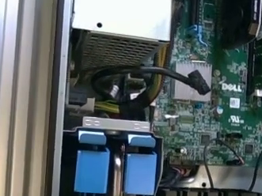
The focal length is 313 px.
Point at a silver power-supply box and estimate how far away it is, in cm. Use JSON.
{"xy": [124, 6], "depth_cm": 19.1}
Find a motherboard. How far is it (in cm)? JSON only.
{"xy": [247, 96], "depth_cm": 37.4}
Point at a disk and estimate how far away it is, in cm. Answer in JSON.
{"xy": [139, 171], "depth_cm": 20.3}
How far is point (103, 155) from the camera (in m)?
0.197
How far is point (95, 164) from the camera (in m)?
0.196
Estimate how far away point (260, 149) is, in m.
0.378
